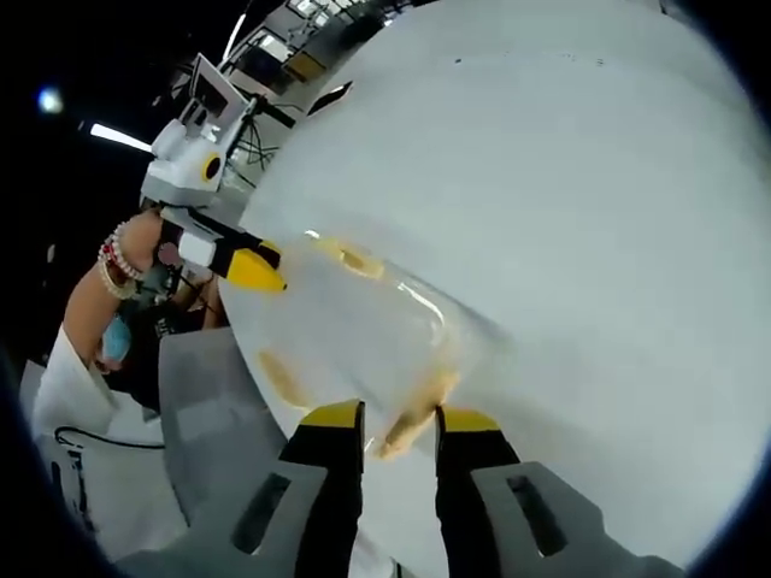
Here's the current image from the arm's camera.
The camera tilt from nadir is 40°.
